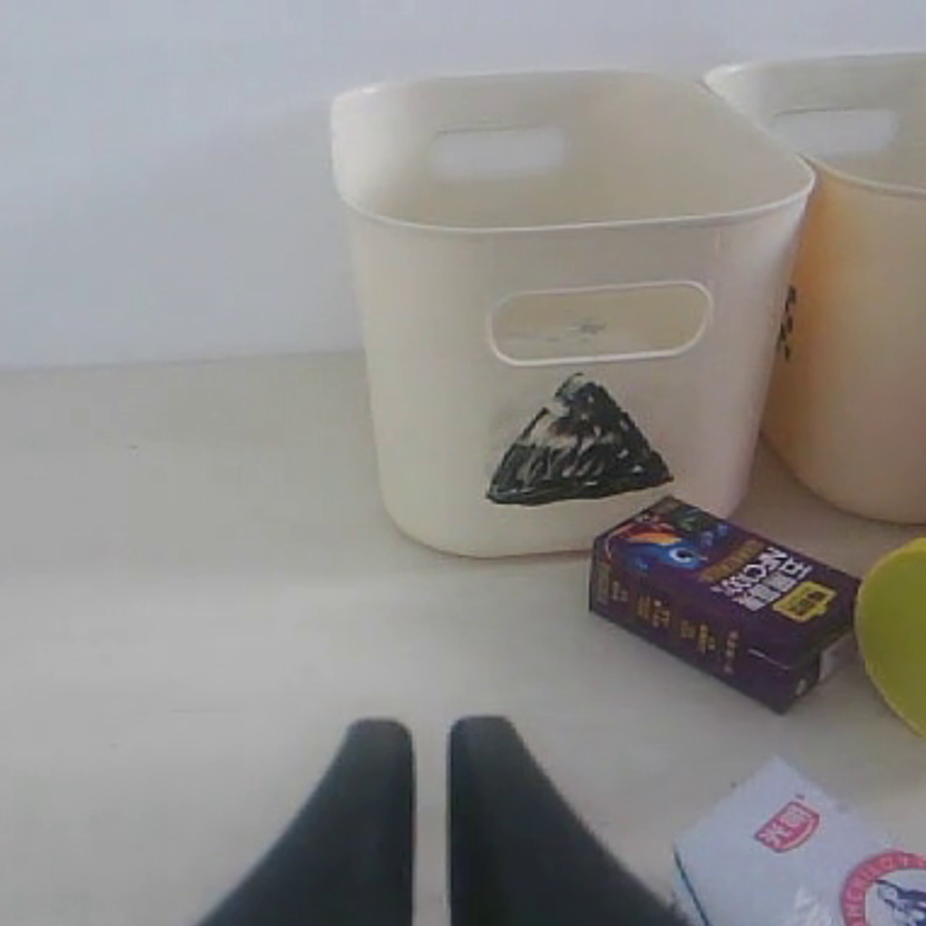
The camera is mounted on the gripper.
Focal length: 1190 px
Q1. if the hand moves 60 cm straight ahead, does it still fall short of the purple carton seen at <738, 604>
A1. no

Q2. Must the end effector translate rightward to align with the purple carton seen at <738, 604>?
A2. yes

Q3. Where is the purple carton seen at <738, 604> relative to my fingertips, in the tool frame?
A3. 10.0 cm to the right, 9.2 cm down and 26.4 cm forward

